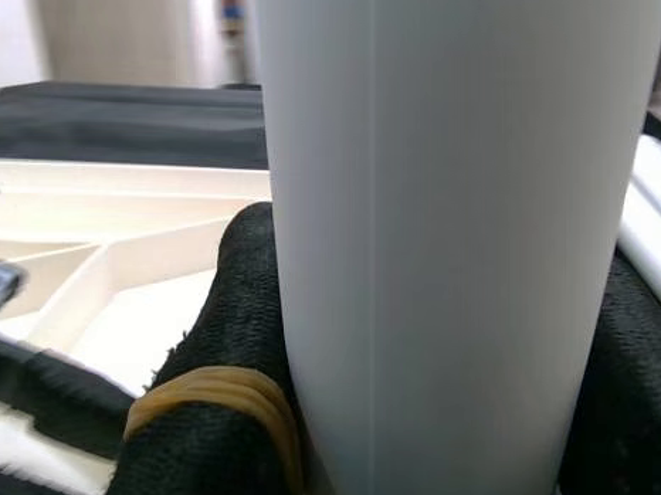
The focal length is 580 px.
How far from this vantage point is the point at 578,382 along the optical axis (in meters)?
0.06

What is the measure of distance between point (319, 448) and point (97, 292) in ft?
0.92

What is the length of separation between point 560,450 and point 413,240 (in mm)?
31

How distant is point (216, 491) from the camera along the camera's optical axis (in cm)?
5.9

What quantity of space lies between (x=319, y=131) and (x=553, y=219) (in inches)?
1.01

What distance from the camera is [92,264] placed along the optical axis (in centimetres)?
32.9

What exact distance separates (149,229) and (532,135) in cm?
35.1

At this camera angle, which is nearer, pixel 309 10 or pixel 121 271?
pixel 309 10

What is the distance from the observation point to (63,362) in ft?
0.68

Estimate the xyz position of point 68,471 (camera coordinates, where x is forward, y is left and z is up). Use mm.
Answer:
(210, 91, -78)

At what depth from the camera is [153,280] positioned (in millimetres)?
346

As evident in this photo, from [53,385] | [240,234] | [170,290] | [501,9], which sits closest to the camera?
[501,9]

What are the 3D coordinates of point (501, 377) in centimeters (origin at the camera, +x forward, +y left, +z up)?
(5.5, -1.6, -1.2)

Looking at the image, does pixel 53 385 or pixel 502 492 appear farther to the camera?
pixel 53 385

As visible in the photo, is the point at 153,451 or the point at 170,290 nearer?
the point at 153,451

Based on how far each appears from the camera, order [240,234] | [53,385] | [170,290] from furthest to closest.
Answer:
[170,290] → [53,385] → [240,234]

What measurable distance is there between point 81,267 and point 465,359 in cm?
32.7

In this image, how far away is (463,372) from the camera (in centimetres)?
5.4

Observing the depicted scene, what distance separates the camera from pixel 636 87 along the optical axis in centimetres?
5.7

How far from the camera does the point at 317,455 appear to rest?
6.5cm

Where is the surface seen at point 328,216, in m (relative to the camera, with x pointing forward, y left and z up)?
(0.058, 0.000, 0.003)

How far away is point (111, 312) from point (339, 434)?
274 millimetres

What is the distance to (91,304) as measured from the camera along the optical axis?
30.8 cm
